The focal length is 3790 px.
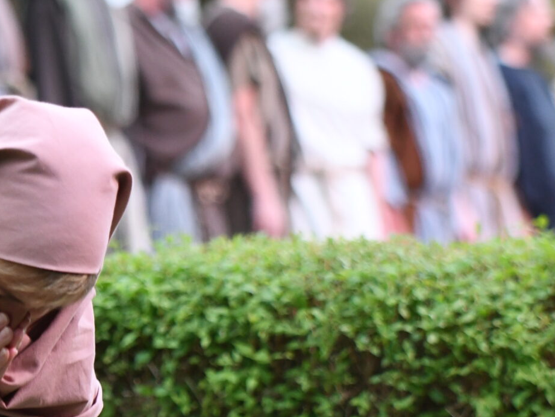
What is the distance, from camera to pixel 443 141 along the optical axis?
16403 mm

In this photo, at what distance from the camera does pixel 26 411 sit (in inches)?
225

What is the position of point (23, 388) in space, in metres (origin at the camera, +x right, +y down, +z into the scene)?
(-0.38, 0.27, 5.61)

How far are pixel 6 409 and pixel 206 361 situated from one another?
8.60 feet

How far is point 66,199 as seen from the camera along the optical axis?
500 cm

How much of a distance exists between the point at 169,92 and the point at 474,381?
5.89 metres

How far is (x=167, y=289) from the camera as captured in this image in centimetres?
840

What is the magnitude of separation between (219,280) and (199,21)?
17051 mm

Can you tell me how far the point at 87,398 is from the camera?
5779mm

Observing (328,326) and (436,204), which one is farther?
(436,204)

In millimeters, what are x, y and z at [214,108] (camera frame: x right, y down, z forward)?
(-235, -371, 14070)

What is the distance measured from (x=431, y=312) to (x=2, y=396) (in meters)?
2.45

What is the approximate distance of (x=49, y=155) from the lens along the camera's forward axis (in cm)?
499

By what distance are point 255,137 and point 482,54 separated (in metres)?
2.65

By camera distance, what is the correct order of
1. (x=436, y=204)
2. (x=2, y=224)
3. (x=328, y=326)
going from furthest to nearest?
(x=436, y=204) → (x=328, y=326) → (x=2, y=224)

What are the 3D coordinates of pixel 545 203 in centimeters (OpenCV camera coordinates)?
(123, -2, 1743)

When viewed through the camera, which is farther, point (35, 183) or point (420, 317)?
point (420, 317)

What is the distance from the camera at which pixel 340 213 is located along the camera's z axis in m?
15.3

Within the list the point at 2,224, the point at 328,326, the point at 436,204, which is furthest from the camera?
the point at 436,204

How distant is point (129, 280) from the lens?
27.7 feet

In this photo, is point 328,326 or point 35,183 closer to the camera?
point 35,183

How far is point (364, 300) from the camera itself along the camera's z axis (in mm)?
8024

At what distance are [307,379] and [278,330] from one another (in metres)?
0.12
